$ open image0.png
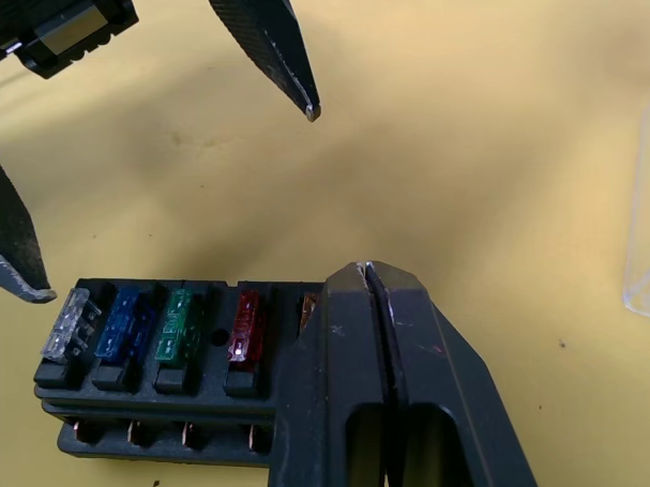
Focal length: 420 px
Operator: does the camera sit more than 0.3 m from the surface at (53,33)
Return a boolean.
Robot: false
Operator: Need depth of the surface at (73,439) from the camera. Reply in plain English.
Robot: I'd estimate 0.108 m.
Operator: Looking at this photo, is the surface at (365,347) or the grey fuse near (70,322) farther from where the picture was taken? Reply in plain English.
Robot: It's the grey fuse near (70,322).
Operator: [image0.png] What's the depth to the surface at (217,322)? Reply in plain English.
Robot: Approximately 0.110 m.
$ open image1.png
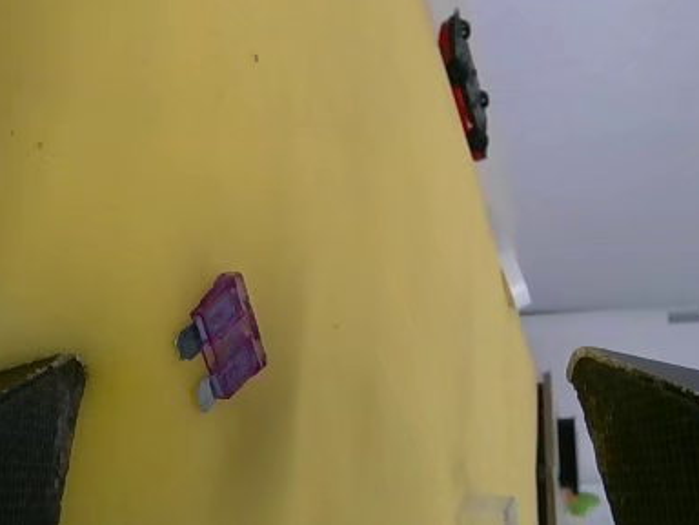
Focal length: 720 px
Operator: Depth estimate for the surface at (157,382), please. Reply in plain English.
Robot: It's roughly 0.113 m from the lens.
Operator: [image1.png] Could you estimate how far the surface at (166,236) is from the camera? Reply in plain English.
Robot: Somewhere near 0.123 m.
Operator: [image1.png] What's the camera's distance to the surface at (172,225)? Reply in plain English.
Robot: 0.126 m from the camera.
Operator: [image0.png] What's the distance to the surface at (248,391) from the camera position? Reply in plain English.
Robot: Close to 0.095 m.
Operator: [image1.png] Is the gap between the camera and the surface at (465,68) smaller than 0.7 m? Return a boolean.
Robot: true
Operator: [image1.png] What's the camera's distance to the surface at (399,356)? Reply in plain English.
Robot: Its depth is about 0.267 m.
